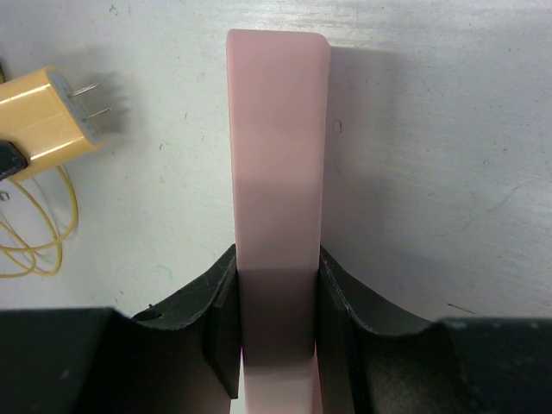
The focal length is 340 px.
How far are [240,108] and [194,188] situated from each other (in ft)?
0.301

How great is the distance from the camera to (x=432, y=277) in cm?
12.5

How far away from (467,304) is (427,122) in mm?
67

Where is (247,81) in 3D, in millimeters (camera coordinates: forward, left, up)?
(89, 9, 34)

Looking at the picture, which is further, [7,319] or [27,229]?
[27,229]

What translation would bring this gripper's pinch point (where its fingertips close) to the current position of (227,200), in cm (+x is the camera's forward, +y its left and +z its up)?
(1.6, 2.6, 2.4)

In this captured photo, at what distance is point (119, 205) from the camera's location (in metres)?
0.216

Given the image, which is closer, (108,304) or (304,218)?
(304,218)

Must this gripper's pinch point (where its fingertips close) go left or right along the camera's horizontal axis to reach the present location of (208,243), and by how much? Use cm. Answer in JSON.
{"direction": "left", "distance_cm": 3.9}

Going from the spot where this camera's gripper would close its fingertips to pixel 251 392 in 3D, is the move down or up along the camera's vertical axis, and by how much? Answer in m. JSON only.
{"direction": "down", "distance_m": 0.019}

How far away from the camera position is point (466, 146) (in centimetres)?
10.5

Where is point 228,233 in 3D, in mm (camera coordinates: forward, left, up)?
(173, 27, -11)

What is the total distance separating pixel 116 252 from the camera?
0.238m

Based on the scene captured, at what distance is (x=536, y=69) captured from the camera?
9.1 centimetres

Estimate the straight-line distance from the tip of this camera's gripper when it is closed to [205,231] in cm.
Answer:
5.2

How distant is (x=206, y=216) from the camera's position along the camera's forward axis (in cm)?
17.7

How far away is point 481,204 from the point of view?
10.9 cm

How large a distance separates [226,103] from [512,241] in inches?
4.72

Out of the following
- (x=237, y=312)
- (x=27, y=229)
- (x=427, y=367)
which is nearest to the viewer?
(x=427, y=367)

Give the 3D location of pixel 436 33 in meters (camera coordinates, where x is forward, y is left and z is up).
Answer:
(0.099, -0.046, 0.053)

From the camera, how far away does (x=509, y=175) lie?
102 millimetres

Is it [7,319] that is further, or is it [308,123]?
[308,123]

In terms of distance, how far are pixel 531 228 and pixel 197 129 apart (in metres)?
0.138

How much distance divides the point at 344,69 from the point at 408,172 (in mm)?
42

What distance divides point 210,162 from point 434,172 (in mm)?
100

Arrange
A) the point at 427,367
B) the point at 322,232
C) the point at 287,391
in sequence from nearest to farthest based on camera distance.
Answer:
the point at 427,367
the point at 287,391
the point at 322,232

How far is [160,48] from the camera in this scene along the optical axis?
6.09 inches
